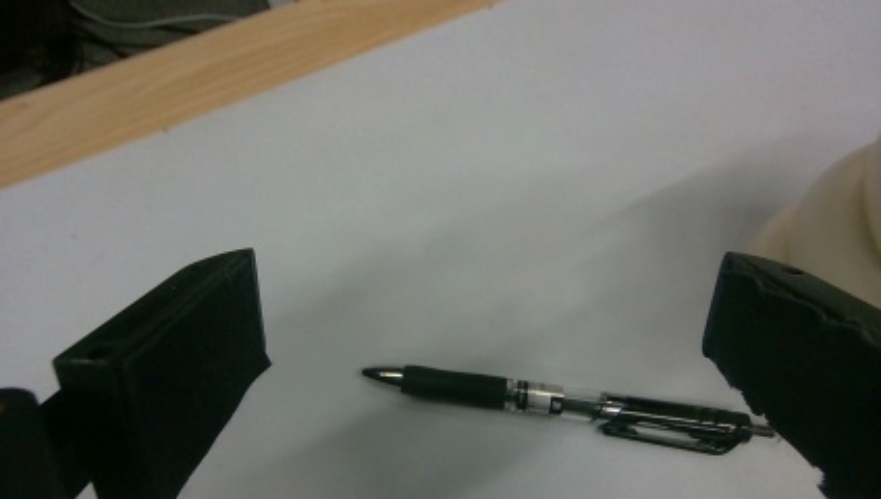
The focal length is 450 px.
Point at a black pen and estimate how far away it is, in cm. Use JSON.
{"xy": [566, 406], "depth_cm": 16.6}
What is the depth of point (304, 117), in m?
0.241
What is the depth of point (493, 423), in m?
0.169
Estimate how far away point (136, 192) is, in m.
0.223
